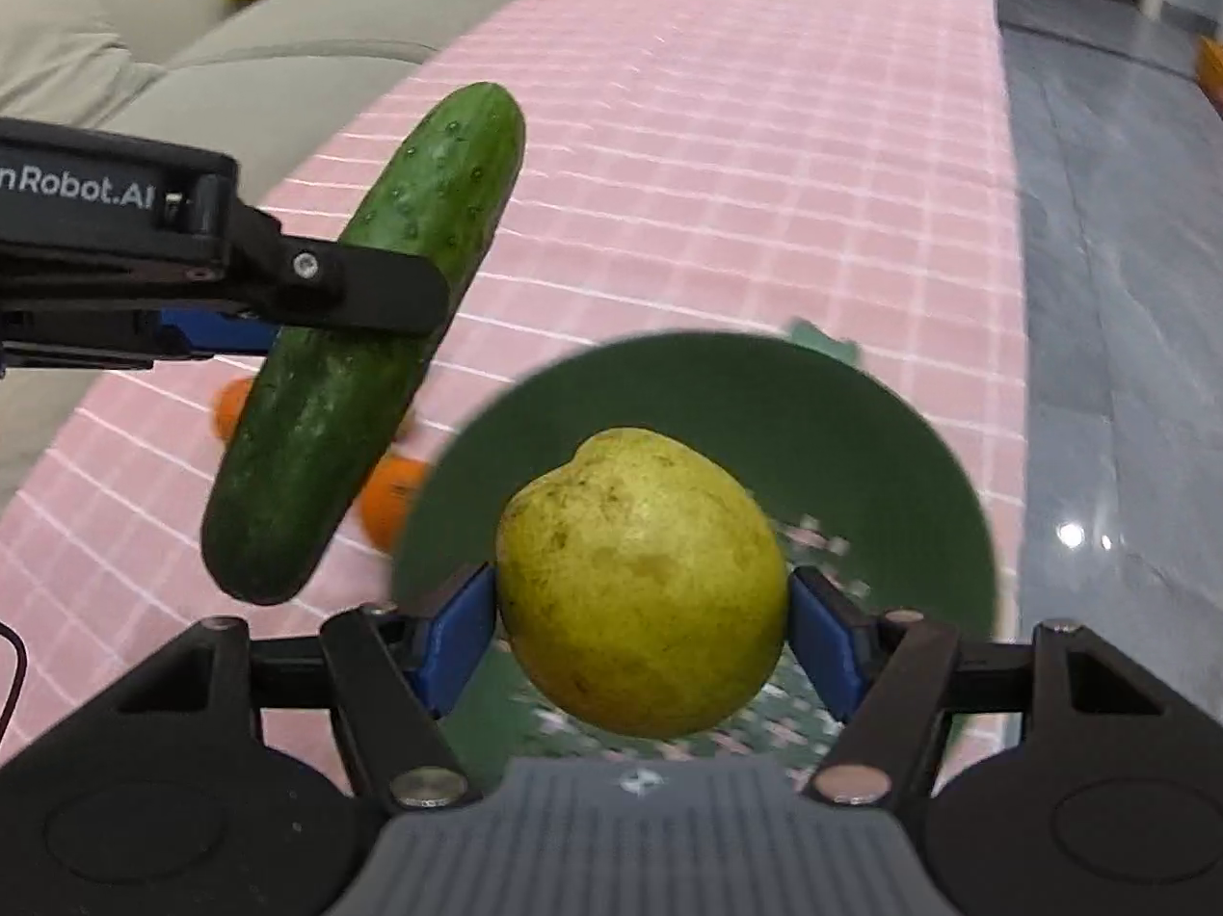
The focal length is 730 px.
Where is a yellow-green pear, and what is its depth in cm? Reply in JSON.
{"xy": [645, 578], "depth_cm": 11.4}
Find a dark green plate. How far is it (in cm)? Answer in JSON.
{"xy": [884, 453], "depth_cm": 26.1}
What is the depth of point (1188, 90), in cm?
150.8
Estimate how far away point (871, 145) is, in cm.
51.9
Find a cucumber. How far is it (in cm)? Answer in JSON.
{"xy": [375, 347], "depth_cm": 14.4}
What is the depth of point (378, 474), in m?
0.306
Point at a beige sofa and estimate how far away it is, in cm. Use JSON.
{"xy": [172, 19], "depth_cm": 94.6}
